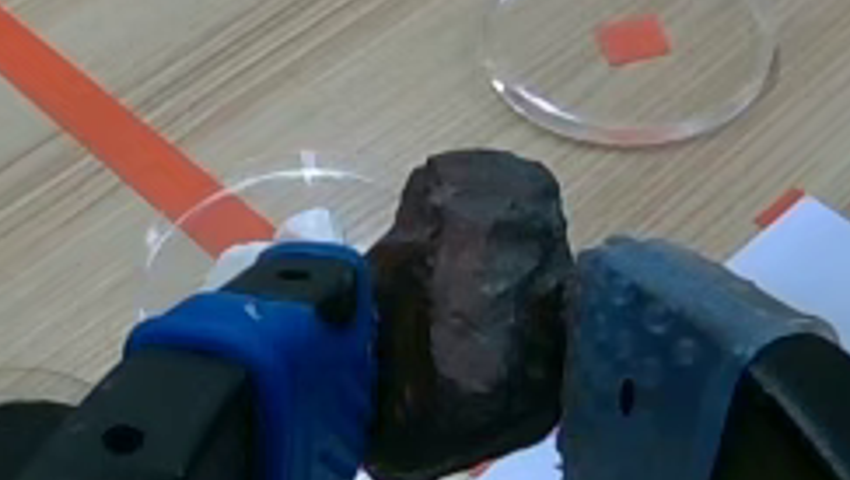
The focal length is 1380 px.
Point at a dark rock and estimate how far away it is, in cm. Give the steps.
Location: (477, 257)
Edges: (470, 152), (470, 467)
Size in the image = 467 - 152 = 315 px
Real size ≈ 3.6 cm
Depth = focal length × real size / size in the image = 1380 × 3.6 / 315 = 15.8 cm
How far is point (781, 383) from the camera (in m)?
0.111
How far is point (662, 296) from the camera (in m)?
0.129
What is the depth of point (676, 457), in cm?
12.6
